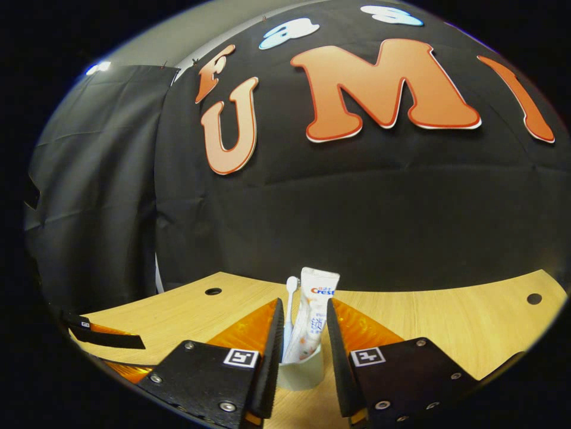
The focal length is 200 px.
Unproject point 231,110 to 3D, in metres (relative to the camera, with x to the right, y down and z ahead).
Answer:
(-0.172, -0.360, 0.487)

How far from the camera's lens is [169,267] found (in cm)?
73.8

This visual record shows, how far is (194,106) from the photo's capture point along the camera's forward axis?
60.9 centimetres

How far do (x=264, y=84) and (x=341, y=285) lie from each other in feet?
2.029

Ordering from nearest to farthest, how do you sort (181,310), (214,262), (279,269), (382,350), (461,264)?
1. (382,350)
2. (461,264)
3. (181,310)
4. (279,269)
5. (214,262)

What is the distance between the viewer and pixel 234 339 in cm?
8.0

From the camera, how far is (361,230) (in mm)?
354

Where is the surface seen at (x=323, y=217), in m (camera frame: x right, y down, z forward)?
(0.080, 0.006, 0.394)

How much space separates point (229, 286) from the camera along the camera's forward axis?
1.684ft

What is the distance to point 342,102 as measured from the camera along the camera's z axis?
309 mm

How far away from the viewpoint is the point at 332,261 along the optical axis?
40.3 cm

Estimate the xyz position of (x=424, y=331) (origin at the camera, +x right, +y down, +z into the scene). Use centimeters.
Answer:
(21.5, 21.0, 18.3)

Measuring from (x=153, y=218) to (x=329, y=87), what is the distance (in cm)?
85.0

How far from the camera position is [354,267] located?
0.376m

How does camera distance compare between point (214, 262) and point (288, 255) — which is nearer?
point (288, 255)

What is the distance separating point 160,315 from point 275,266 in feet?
1.149

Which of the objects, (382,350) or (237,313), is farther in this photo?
(237,313)

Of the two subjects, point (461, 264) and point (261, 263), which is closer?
point (461, 264)

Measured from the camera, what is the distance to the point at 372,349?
5.9 centimetres

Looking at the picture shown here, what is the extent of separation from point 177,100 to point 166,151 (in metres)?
0.318

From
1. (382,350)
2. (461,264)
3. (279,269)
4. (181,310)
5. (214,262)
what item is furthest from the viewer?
(214,262)

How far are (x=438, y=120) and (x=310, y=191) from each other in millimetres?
314

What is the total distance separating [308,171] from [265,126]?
18.0 centimetres
